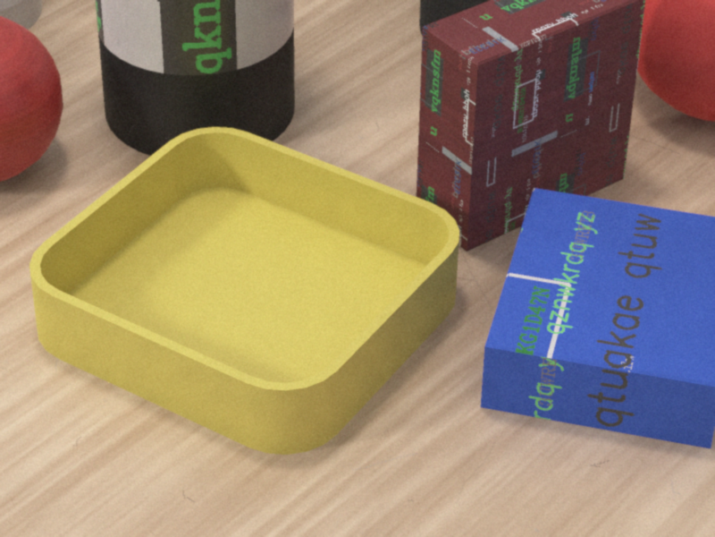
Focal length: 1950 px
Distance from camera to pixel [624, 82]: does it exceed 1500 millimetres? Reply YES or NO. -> NO
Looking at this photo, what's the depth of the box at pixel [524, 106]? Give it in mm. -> Roughly 685 millimetres from the viewpoint.
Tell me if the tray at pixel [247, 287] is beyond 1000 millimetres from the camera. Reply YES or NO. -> NO
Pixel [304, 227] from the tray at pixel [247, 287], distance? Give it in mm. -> It comes to 40 millimetres.
